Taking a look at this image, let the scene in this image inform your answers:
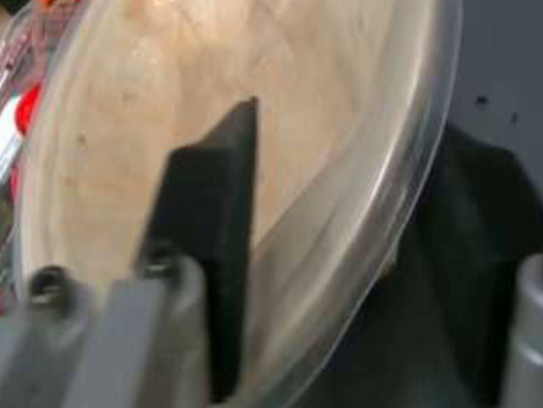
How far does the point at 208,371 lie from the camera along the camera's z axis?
0.313 feet

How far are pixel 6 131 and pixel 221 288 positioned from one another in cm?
33.9

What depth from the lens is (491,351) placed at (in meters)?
0.099

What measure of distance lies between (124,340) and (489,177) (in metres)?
0.070

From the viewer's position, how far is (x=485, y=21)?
0.200 meters

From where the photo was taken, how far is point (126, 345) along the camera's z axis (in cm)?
7.3

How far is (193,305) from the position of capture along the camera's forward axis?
8.6cm

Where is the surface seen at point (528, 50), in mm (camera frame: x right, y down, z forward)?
(87, -39, 183)

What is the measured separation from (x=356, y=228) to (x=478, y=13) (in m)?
0.123

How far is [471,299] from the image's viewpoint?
0.315 ft

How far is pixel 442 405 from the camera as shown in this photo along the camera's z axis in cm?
15.4

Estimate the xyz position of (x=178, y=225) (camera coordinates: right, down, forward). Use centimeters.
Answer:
(-1.6, 0.3, 9.8)

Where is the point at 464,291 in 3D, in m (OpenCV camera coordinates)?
(0.034, 0.011, 0.098)

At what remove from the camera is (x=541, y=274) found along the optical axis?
0.087 meters

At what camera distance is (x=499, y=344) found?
9.9 cm
